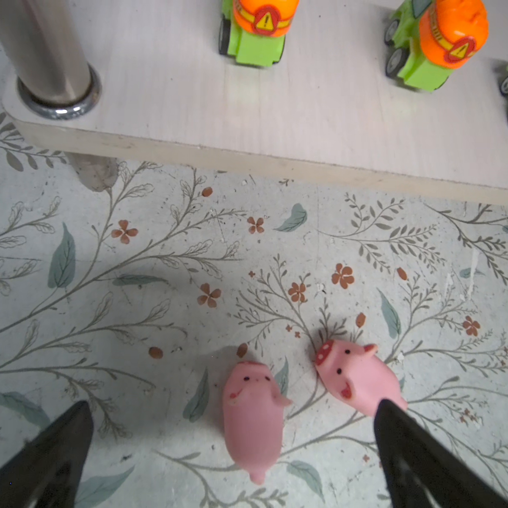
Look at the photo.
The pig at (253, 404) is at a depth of 5.4 inches.
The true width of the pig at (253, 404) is 1.1 inches.
